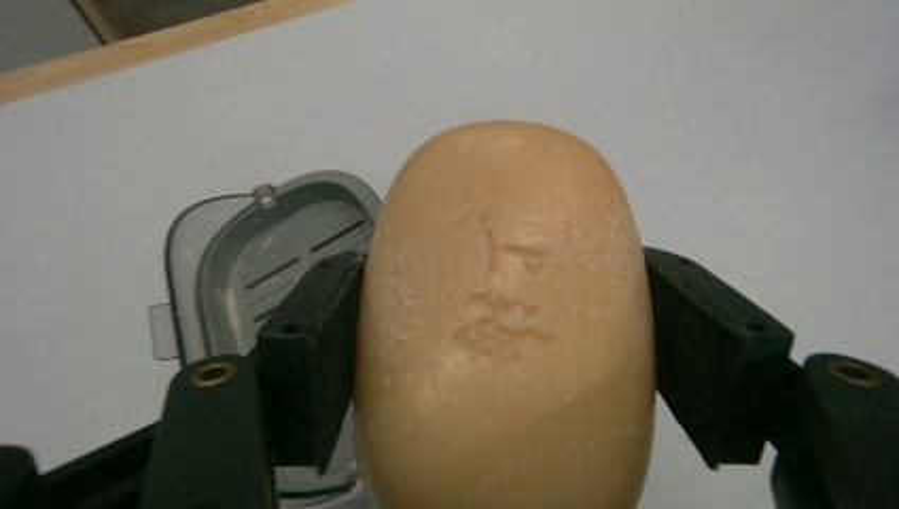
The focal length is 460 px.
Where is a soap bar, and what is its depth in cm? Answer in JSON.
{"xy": [503, 391], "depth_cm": 6.9}
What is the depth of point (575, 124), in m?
0.285
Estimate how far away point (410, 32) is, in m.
0.338
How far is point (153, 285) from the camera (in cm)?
22.8
